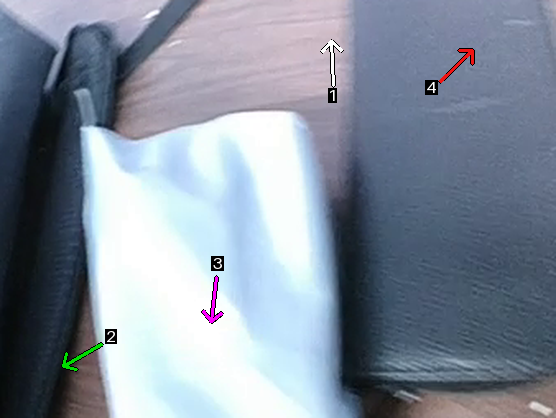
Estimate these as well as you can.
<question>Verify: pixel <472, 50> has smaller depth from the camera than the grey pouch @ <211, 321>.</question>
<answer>no</answer>
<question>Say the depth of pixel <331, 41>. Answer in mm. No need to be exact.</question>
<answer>311</answer>
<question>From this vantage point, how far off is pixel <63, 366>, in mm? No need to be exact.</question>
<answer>313</answer>
